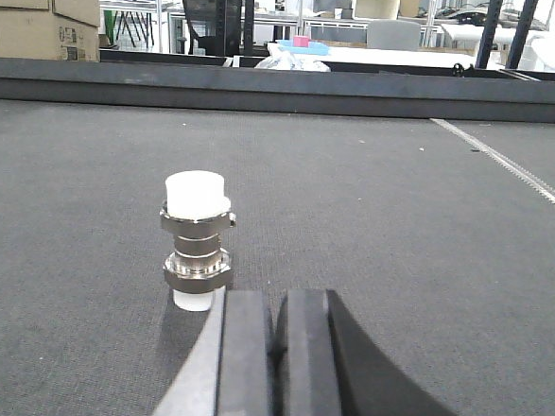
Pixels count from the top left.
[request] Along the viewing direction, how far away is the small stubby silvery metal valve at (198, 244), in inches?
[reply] Roughly 14.9 inches.
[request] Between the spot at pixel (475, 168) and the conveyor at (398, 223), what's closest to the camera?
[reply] The conveyor at (398, 223), by the look of it.
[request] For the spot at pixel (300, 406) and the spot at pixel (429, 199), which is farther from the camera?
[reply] The spot at pixel (429, 199).
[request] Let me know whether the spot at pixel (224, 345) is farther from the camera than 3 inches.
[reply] Yep
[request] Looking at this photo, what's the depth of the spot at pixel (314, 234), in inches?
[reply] Maybe 17.9 inches.
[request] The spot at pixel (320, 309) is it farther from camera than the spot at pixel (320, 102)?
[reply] Nope
